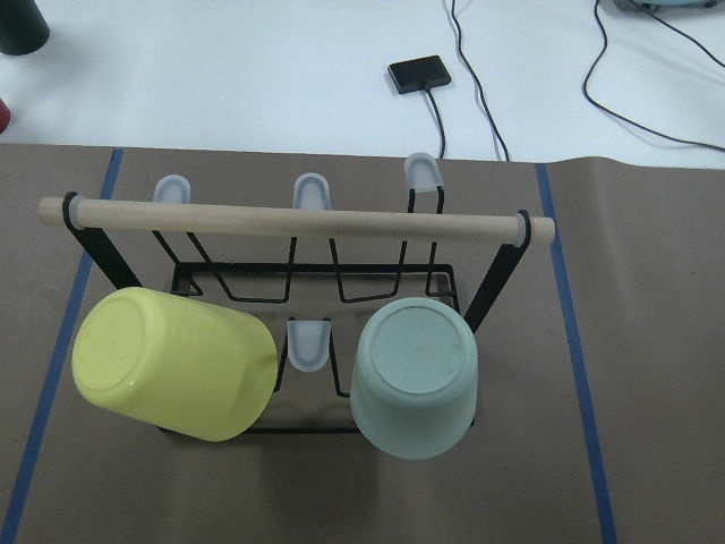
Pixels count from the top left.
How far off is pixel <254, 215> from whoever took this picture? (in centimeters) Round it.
26
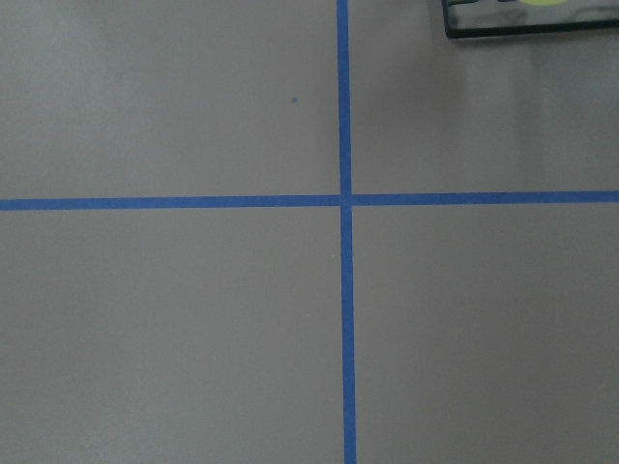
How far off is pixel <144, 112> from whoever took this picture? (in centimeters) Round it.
41
